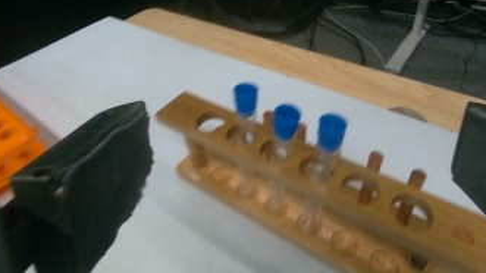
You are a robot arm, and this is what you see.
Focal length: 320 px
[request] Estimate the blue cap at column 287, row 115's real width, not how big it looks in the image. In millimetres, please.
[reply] I'd say 15mm.
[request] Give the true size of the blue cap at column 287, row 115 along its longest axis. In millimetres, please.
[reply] About 21mm.
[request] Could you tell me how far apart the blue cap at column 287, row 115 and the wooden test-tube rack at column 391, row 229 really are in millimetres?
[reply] Roughly 86mm.
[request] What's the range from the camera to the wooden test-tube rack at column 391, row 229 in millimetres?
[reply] 176mm or so.
